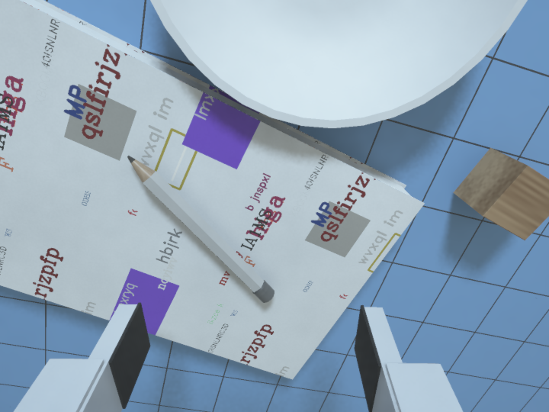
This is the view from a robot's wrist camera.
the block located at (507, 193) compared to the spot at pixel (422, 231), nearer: the block located at (507, 193)
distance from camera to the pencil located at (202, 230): 15cm
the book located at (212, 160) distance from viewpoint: 15cm
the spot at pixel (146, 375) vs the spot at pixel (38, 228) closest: the spot at pixel (38, 228)
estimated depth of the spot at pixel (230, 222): 16cm
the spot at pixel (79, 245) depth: 16cm
